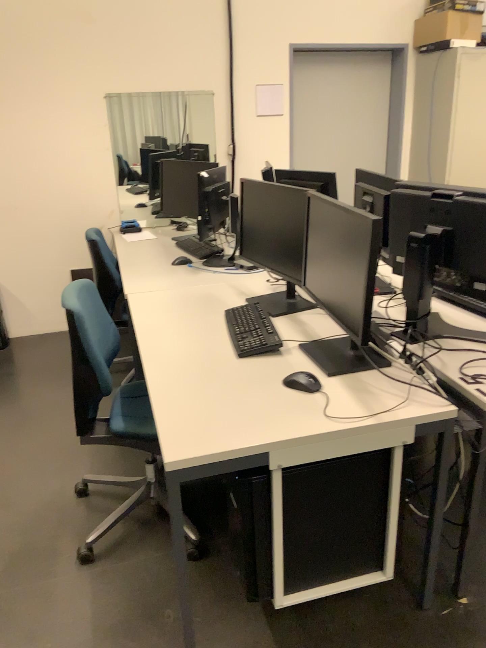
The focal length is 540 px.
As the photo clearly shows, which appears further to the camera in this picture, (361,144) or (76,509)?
(361,144)

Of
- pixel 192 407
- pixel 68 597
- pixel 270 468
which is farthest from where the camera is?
pixel 68 597

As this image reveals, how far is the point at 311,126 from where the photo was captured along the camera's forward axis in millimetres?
4348

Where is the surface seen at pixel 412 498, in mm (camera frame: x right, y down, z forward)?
(547, 582, 1726)

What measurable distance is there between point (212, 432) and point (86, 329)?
2.76ft

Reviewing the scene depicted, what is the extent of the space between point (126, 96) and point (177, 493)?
316 centimetres

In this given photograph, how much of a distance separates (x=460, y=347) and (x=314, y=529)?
0.80 m

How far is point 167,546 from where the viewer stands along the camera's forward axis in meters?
2.01

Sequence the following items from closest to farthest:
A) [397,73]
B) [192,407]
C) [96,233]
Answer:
[192,407]
[96,233]
[397,73]

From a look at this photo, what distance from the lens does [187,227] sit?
3859 mm

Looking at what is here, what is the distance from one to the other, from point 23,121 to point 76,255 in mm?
970

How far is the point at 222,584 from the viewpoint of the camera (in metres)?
1.82

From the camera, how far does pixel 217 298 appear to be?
2.45 metres

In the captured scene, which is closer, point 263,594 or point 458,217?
point 263,594

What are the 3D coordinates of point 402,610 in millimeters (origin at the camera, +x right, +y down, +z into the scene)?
(514, 938, 1724)

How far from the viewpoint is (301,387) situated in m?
1.58

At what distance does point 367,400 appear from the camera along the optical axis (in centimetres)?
152

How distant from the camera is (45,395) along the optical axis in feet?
10.4

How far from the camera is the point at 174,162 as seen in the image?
11.8 ft

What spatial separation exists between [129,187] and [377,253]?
9.67 feet

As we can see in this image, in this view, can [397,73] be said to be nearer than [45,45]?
No

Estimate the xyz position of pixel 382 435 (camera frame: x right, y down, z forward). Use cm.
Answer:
(38, 32, 144)

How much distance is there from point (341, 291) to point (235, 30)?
2924 mm
